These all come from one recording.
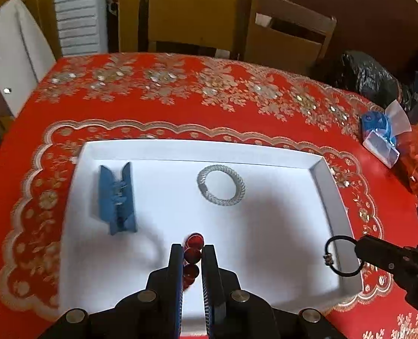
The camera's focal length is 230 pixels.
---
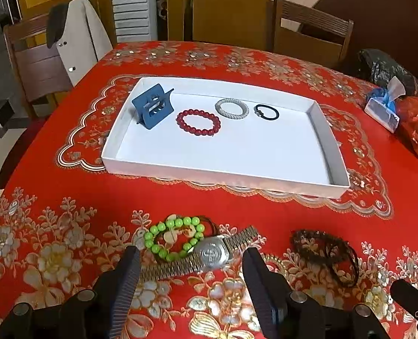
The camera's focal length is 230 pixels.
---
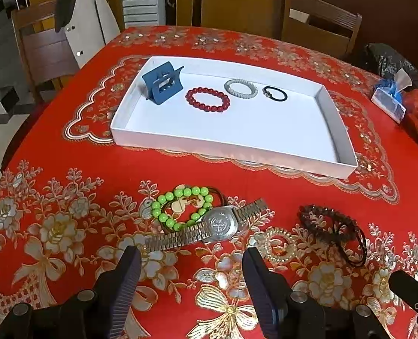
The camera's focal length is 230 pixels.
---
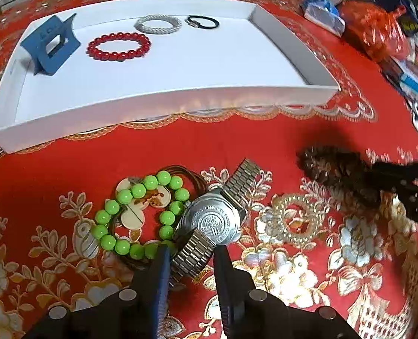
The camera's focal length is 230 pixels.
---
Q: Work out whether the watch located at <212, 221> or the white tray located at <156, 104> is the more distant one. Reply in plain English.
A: The white tray lies farther out.
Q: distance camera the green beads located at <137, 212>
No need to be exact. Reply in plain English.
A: I'd say 14 centimeters.
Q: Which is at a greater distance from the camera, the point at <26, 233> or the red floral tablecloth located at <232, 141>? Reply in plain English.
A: The red floral tablecloth located at <232, 141>, I'd say.
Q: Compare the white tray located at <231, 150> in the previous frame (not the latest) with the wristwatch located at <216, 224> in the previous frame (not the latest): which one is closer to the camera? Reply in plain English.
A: The wristwatch is in front.
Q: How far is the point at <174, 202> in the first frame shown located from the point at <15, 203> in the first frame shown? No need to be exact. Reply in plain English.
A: Around 21 centimeters, point to point.
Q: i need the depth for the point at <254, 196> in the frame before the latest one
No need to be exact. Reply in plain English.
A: Looks like 27 centimeters.
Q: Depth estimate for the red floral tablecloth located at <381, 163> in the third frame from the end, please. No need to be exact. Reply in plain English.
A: Approximately 38 centimeters.
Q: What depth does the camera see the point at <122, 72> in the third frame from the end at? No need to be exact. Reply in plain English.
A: 48 centimeters, roughly.
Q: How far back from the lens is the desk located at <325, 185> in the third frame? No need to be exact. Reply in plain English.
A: It's roughly 29 centimeters from the lens.
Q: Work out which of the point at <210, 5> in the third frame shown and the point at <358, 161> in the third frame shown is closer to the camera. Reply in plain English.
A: The point at <358, 161> in the third frame shown, it seems.
